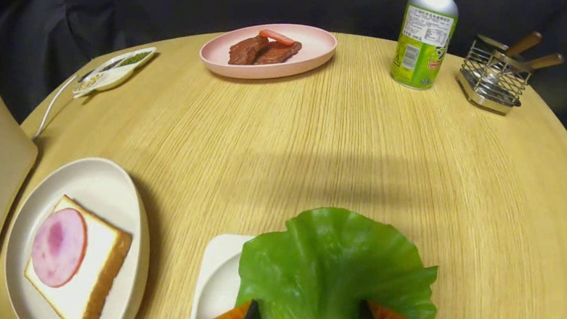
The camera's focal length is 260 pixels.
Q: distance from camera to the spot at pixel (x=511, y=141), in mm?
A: It's roughly 230mm from the lens.
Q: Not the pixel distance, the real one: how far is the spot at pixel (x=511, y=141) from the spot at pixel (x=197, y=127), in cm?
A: Straight line: 36.3cm.
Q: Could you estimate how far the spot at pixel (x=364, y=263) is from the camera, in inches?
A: I'd estimate 5.3in.
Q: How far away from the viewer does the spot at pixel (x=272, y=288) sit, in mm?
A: Somewhere near 134mm.
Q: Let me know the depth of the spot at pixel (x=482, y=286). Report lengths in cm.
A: Around 12.5cm.
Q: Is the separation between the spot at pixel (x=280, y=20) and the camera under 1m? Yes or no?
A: Yes.
